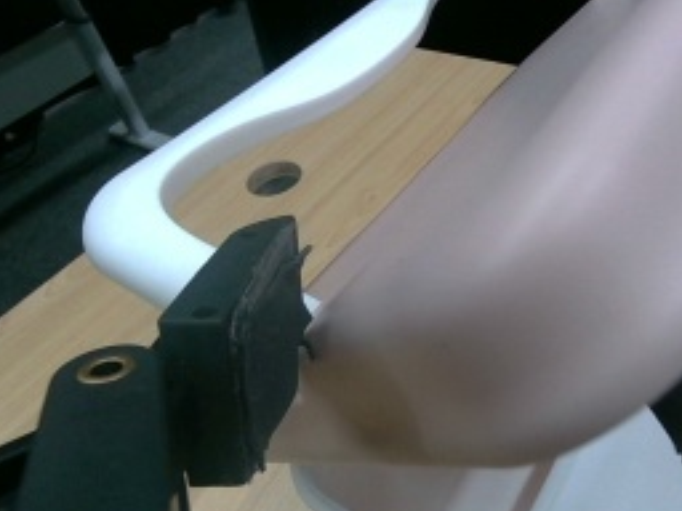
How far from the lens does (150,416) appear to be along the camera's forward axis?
0.219 feet

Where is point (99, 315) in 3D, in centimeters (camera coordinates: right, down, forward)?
(-17.4, 4.4, 44.8)

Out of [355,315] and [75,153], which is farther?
[75,153]

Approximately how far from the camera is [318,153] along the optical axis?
0.54 metres

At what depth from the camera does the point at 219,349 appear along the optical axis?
3.08 inches

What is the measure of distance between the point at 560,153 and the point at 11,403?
0.42m

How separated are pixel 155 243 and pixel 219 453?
0.161 feet

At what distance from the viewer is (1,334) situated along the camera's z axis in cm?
45.7

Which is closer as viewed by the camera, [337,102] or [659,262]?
[659,262]

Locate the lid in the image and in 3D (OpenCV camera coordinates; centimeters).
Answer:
[574,222], at (3.1, -0.5, 7.5)

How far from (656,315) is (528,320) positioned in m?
0.02

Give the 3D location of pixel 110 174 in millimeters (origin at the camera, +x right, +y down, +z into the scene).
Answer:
(-679, -241, 1841)

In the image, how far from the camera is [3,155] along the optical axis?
1980mm

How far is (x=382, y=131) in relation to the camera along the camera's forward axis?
0.55 m

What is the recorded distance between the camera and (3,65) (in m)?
1.64

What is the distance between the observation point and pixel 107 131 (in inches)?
78.52

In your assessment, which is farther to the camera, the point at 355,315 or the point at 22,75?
the point at 22,75

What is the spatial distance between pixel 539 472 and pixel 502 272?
0.455 feet
